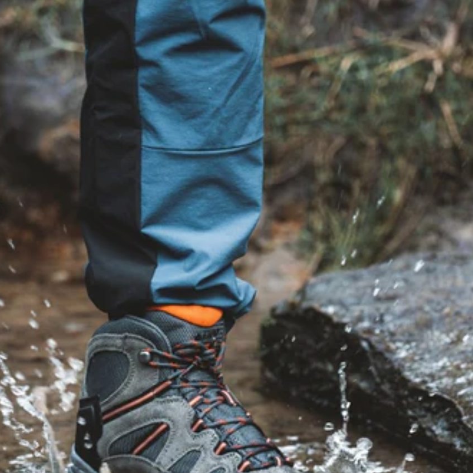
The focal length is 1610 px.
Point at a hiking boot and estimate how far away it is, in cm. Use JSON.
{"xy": [194, 450], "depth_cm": 142.2}
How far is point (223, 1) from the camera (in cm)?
139.8
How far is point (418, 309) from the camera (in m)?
1.899
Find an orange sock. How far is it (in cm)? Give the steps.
Position in the image: (192, 313)
Endpoints: (149, 307), (221, 317)
Size in pixels = √((221 - 149)² + (317 - 307)²) = 73 px
Real size ≈ 6.6 cm
Depth = focal length × real size / size in pixels = 1610 × 6.6 / 73 = 145.6 cm
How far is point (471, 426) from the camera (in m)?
1.637
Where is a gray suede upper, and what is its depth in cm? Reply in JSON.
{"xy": [183, 440], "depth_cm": 143.0}
